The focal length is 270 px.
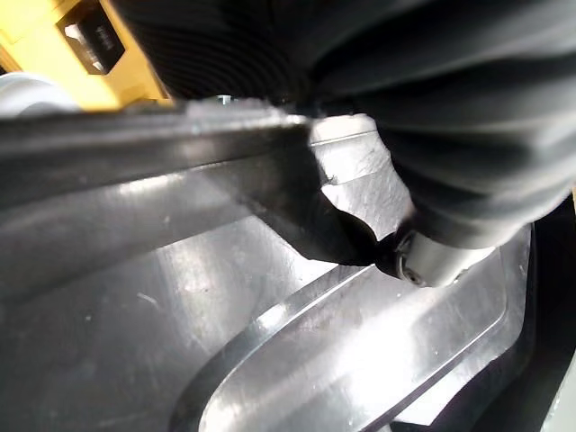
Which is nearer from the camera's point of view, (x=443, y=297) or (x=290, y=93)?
(x=290, y=93)

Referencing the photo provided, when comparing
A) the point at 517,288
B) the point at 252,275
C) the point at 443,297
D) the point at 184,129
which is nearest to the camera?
the point at 184,129

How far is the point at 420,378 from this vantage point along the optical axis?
14.2 centimetres

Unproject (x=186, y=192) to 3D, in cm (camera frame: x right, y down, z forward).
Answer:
(-3.3, -1.0, 8.3)

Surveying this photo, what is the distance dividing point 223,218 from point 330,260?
0.143 ft

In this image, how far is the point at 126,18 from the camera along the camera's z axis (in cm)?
6.2

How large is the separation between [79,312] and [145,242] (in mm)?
26

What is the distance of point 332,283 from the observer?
0.109 m

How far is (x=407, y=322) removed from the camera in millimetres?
138

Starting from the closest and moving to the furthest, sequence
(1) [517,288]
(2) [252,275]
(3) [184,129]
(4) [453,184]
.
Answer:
(4) [453,184], (3) [184,129], (2) [252,275], (1) [517,288]

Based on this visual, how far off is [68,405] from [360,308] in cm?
10.5

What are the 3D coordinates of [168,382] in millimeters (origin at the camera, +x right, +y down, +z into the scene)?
(-41, 50, 87)

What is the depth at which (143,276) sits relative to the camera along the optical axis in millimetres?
84

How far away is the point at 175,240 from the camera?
8.5 centimetres

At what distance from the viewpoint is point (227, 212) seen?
8.9 cm

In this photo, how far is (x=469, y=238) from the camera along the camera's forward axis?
0.062 meters

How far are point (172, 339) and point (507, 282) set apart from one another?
0.709ft

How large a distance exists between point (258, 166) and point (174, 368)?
7.1 centimetres

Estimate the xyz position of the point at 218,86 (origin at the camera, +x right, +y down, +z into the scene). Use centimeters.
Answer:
(-2.0, -3.6, 7.0)

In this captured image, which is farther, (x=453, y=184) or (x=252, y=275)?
(x=252, y=275)

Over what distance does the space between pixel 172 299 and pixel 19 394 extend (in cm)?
4.4

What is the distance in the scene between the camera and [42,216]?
0.232 ft

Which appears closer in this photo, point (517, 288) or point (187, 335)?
point (187, 335)
